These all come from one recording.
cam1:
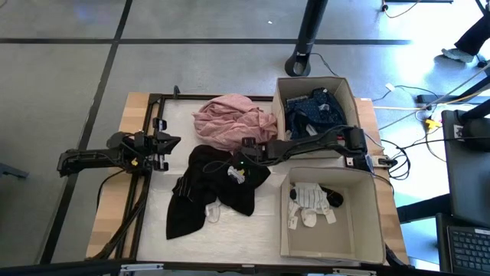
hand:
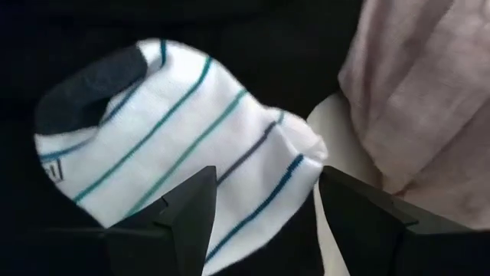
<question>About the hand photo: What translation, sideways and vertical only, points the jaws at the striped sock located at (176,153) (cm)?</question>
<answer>3.9 left, 1.2 up</answer>
